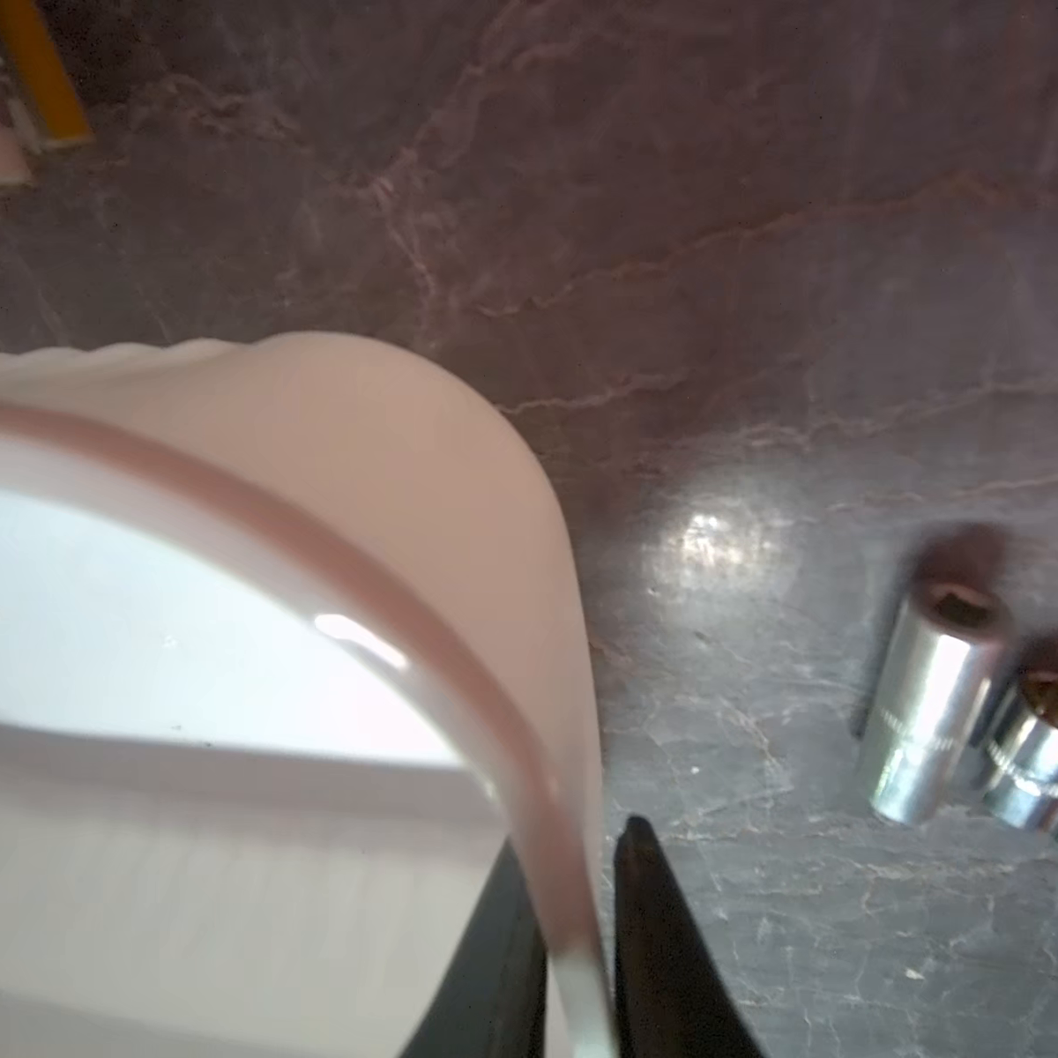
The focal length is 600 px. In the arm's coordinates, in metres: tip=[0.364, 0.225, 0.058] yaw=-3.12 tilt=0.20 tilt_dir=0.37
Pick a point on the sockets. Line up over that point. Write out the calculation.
Sockets: at (1046, 749)
Spot straight below the gripper: (615, 654)
Error right in the picture ~ 0.082 m
Error up in the picture ~ 0.002 m
Picture right, in the arm's axes = (cos(yaw), sin(yaw)) = (cos(-3.12), sin(-3.12)) = (-1.000, -0.022)
Picture up, in the arm's axes = (-sin(yaw), cos(yaw)) = (0.022, -1.000)
Move = error right * picture right + error up * picture up = 0.082 * (-1.000, -0.022) + 0.002 * (0.022, -1.000) = (-0.082, -0.004) m
Goal = tip + move = (0.364, 0.225) + (-0.082, -0.004) = (0.282, 0.221) m
Length of the move = sqrt((-0.082)**2 + (-0.004)**2) = 0.082 m
Lined up before the move (within 0.02 m)? 0.082 >= 0.02, so no
